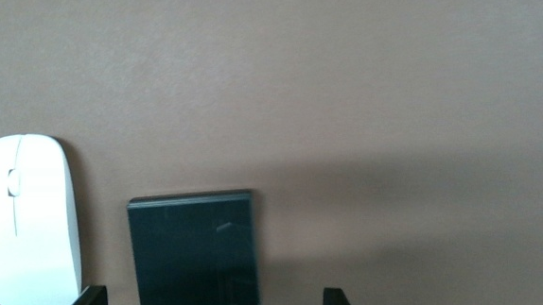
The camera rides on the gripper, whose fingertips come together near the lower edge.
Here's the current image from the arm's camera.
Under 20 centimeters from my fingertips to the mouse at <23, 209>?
yep
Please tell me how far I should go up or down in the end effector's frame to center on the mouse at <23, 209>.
up by 3.1 centimeters
